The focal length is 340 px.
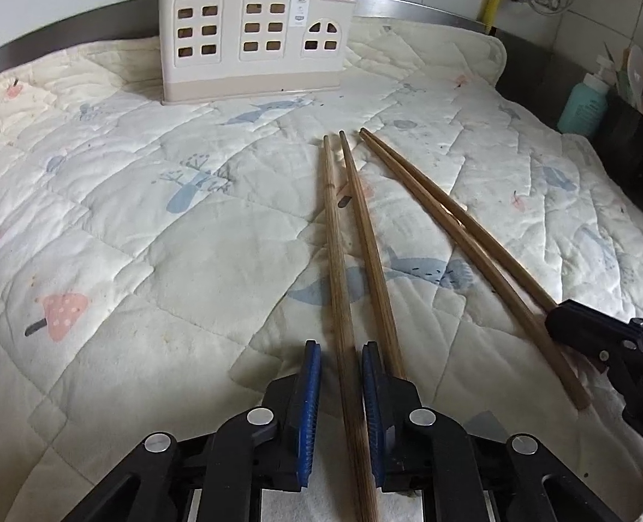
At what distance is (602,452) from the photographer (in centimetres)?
9.3

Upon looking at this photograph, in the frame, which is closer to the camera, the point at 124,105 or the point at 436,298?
the point at 436,298

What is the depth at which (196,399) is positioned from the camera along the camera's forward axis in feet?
0.354

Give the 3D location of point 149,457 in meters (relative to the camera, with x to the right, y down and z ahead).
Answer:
(-0.041, 0.046, 0.062)

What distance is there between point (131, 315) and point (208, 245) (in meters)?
0.051

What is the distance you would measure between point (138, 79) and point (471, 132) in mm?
373

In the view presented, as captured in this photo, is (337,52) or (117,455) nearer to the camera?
(117,455)

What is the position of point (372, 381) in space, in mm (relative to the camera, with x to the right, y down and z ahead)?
(15, 36, 94)

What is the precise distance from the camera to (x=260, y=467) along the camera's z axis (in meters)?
0.067

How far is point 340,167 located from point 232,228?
0.292 ft

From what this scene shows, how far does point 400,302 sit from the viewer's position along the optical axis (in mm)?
147

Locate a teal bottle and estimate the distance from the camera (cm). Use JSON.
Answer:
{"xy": [582, 106], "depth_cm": 36.3}

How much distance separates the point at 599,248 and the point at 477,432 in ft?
0.636

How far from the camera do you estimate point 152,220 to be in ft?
0.546

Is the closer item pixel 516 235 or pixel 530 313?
pixel 530 313

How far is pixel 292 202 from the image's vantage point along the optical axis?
0.187 metres

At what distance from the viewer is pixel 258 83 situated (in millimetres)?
294

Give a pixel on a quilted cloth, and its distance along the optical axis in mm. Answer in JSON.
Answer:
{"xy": [121, 242], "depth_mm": 153}

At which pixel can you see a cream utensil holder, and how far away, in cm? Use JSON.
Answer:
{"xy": [252, 29], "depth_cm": 25.0}

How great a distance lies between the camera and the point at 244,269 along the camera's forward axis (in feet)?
0.494
